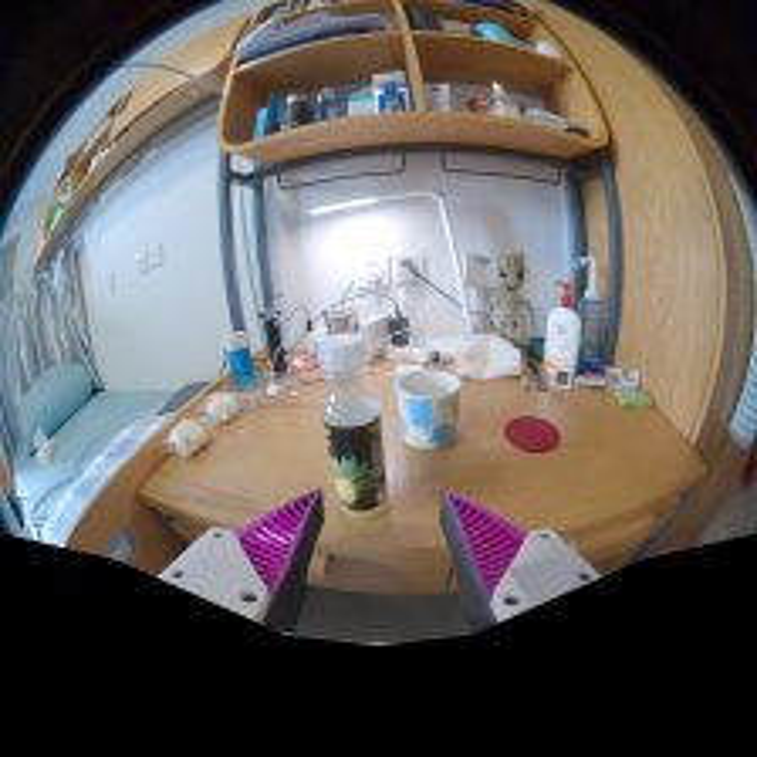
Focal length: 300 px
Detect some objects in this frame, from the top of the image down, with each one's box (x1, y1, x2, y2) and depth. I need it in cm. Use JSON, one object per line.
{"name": "wooden figurine", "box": [487, 250, 534, 348], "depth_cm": 58.3}
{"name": "plastic bottle", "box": [575, 257, 605, 362], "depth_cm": 56.3}
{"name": "plastic bottle", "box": [544, 280, 581, 389], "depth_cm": 50.1}
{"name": "plastic bottle", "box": [223, 331, 257, 389], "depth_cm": 55.5}
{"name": "plastic bottle", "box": [318, 335, 385, 517], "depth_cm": 23.1}
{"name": "white tissue pack", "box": [456, 335, 520, 378], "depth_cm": 57.0}
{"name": "white power strip", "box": [385, 345, 433, 365], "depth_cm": 69.4}
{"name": "blue and white mug", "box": [395, 372, 460, 449], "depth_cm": 35.2}
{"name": "red round coaster", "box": [504, 416, 561, 453], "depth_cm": 40.3}

